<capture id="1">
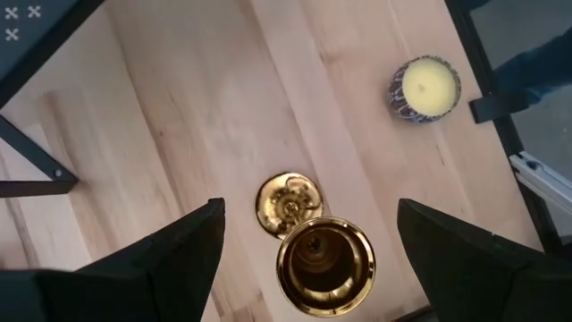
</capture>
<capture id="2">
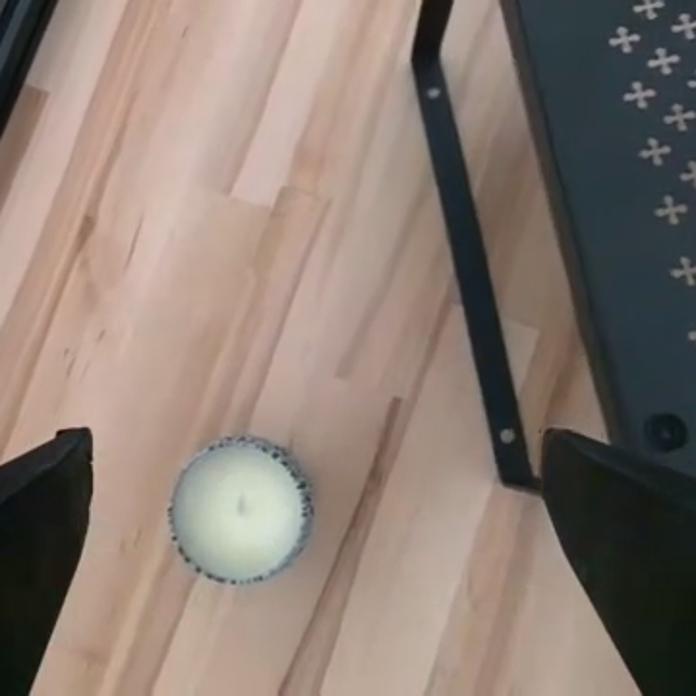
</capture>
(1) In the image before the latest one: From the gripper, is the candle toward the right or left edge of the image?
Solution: right
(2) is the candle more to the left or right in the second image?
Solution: left
